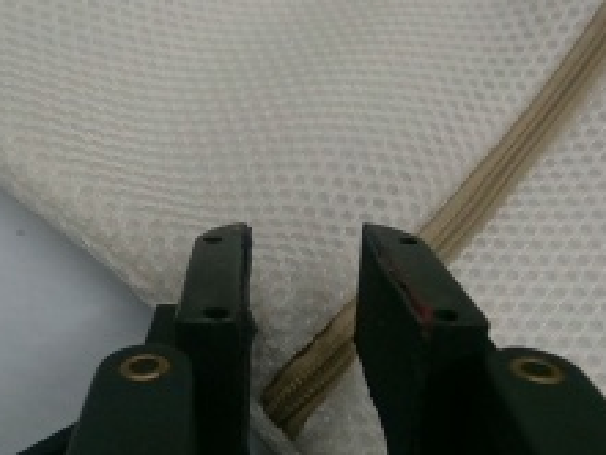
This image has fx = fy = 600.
**If you measured from the camera, how much farther would the spot at (237, 141) be than the spot at (152, 267)?**
about 2.8 centimeters

**What distance is there between the zipper at (544, 119) and the spot at (64, 138)?**
about 12.5 centimeters

**What is the true 3D distance from the spot at (152, 267) to the spot at (270, 130)?**
about 5.1 centimeters

**Which is nearer in depth, the zipper at (544, 119) or the spot at (64, 138)?**
the spot at (64, 138)

**If I'm looking through this camera, how far away is the spot at (453, 237)?**
about 14.7 centimeters

